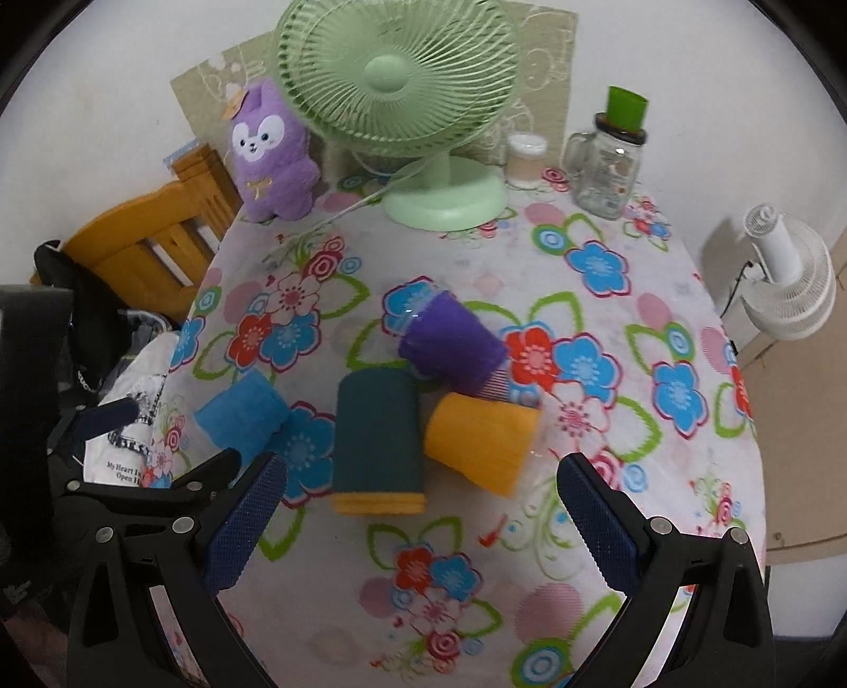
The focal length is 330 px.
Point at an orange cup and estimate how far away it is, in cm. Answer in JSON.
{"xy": [479, 436], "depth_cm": 20.6}
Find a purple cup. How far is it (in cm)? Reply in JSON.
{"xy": [453, 347], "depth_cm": 24.0}
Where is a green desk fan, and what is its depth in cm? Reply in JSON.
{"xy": [417, 95], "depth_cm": 19.6}
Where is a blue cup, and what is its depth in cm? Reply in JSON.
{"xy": [241, 416], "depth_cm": 23.5}
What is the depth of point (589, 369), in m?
0.278
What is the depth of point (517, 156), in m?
0.370
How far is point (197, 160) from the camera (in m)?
0.353
